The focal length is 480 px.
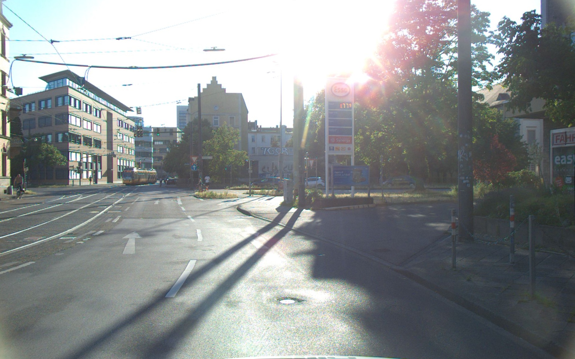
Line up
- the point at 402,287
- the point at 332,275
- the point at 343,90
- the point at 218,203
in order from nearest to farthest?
the point at 402,287
the point at 332,275
the point at 343,90
the point at 218,203

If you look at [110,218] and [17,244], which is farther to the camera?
[110,218]

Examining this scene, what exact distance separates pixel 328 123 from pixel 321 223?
13.5m

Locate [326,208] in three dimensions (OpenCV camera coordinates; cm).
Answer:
(152, 136, 2125)

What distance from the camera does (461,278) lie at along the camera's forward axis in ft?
23.9

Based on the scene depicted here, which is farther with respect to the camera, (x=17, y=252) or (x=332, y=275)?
(x=17, y=252)

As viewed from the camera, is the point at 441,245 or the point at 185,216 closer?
the point at 441,245

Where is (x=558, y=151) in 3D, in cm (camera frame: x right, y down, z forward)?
(1052, -94, 1912)

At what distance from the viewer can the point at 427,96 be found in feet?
115

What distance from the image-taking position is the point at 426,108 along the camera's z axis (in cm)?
3693

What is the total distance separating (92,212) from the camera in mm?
24064

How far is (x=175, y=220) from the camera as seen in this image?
19.4m

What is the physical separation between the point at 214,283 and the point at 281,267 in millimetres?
1903

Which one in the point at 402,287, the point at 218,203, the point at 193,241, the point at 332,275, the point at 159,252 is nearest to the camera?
the point at 402,287

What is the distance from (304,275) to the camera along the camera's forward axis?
792 centimetres

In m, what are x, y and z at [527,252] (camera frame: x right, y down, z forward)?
(4.44, 1.38, 9.14)

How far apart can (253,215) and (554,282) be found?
54.2ft

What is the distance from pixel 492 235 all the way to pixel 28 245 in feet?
36.5

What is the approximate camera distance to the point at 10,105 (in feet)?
149

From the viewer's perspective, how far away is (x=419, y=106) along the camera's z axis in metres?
32.6

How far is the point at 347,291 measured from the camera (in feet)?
22.6

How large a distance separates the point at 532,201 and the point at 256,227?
883cm

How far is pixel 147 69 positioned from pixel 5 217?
29.2ft
